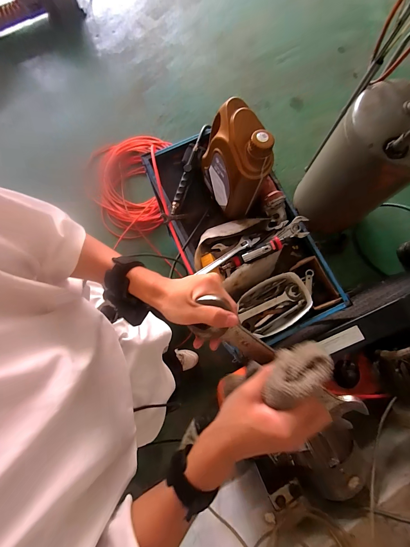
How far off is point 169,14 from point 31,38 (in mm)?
1046

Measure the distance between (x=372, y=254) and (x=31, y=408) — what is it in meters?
1.853

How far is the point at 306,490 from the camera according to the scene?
2.406ft

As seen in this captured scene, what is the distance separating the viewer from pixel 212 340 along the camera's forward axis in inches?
12.20

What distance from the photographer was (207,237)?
27.42 inches

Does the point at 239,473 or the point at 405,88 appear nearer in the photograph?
the point at 405,88

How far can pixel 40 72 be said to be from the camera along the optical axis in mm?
1872

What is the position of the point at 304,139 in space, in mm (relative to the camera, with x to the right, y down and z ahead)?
(639, -861, 1602)

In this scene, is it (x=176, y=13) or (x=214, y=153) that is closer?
(x=214, y=153)

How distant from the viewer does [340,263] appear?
67.56 inches

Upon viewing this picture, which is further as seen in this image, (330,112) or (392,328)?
(330,112)

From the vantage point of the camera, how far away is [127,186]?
5.454ft

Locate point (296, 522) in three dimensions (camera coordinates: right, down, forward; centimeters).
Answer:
(26.5, 72.2, 72.2)

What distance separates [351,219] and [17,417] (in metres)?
1.399

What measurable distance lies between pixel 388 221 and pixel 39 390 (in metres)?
1.816

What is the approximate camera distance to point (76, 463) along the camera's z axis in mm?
248

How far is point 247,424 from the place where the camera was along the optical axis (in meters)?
0.258

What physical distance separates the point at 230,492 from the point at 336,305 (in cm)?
99.4

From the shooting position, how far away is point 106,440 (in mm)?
310

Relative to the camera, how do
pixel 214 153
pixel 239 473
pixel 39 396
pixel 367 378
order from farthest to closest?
pixel 239 473 > pixel 367 378 > pixel 214 153 > pixel 39 396

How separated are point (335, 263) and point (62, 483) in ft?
6.062

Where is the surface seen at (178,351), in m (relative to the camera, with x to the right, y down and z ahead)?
(-0.139, 0.419, 1.327)

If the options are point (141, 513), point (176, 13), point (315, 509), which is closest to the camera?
point (141, 513)
